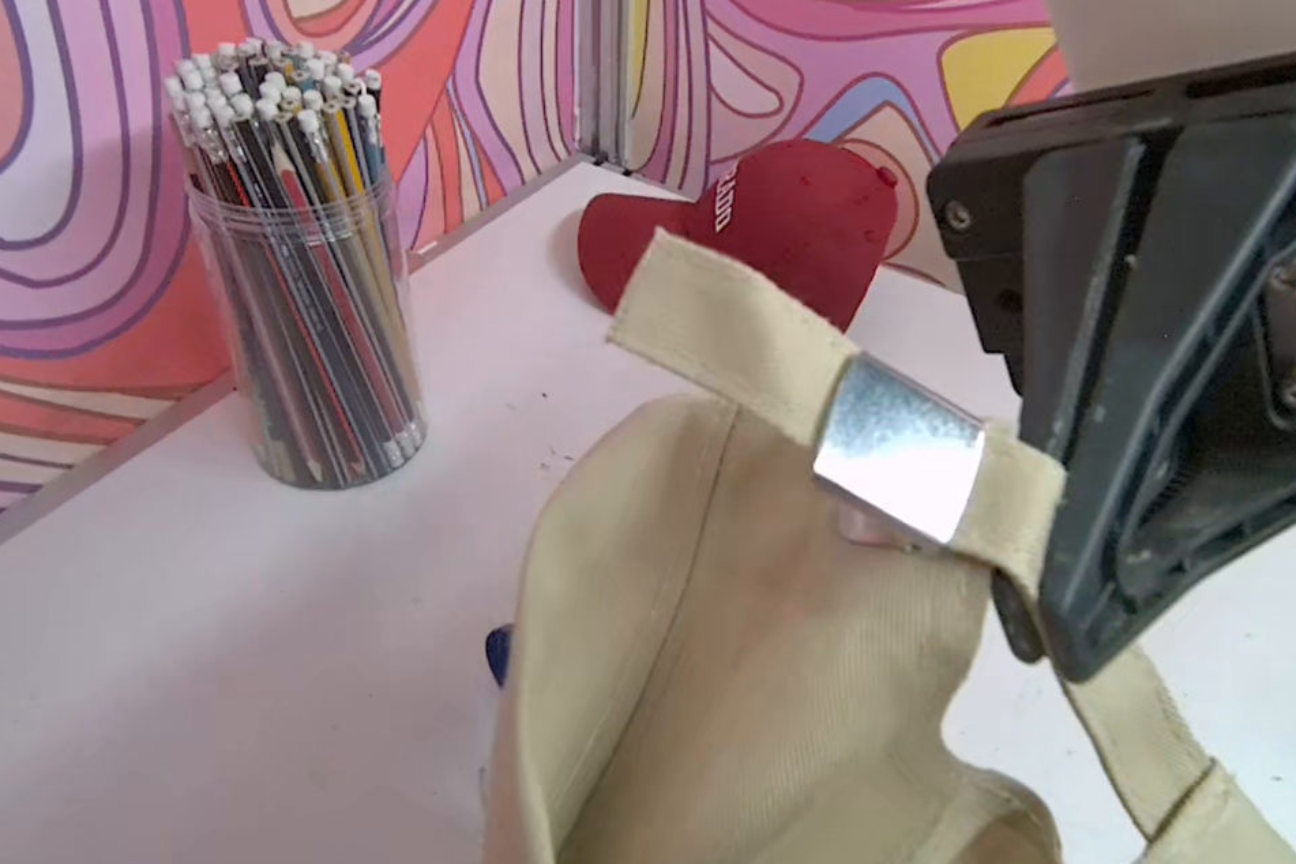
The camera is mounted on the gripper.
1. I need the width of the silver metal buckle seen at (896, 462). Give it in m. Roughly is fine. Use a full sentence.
The estimated width of the silver metal buckle seen at (896, 462) is 0.02 m.
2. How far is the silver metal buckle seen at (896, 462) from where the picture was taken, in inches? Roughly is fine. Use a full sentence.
The camera is separated from the silver metal buckle seen at (896, 462) by 5 in.
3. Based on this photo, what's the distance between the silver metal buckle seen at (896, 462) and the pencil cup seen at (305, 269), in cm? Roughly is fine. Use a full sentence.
Between the silver metal buckle seen at (896, 462) and the pencil cup seen at (305, 269), the distance is 37 cm.
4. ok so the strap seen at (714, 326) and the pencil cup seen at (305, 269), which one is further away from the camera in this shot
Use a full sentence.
Of the strap seen at (714, 326) and the pencil cup seen at (305, 269), the one farther from the camera is the pencil cup.
